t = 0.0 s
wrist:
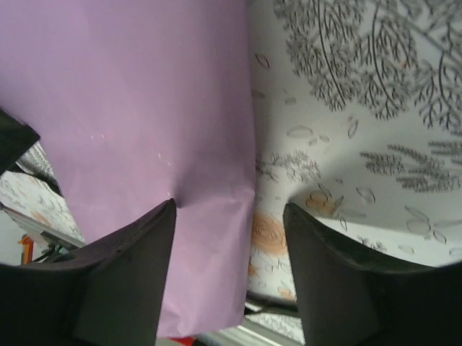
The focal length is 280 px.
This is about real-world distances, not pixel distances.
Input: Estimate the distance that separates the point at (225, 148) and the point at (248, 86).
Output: 0.031 m.
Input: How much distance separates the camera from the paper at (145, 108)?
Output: 0.146 m.
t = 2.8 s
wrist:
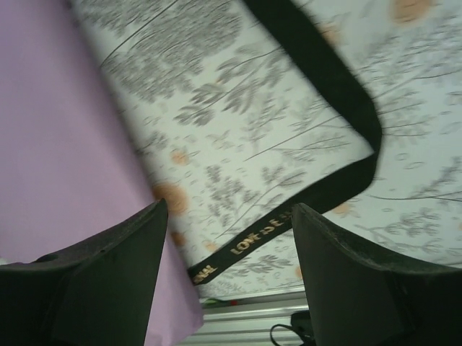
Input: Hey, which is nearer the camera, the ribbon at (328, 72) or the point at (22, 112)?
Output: The ribbon at (328, 72).
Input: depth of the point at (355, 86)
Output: 0.181 m.
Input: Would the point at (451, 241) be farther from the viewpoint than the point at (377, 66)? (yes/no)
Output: Yes.
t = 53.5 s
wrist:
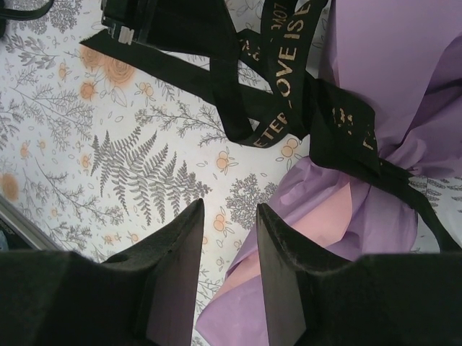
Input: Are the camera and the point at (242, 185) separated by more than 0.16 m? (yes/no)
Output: Yes.
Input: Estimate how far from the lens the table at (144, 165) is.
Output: 0.298 m.
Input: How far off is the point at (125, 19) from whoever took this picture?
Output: 0.152 m.
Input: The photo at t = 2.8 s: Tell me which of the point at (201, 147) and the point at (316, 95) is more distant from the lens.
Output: The point at (201, 147).
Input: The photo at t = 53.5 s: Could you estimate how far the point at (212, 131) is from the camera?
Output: 0.261 m.
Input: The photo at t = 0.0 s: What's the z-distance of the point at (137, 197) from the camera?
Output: 0.200 m.
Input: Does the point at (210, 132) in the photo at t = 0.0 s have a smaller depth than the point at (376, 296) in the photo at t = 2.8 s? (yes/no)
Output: No.
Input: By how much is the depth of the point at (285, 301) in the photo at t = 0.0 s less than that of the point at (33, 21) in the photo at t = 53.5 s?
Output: 0.118 m.
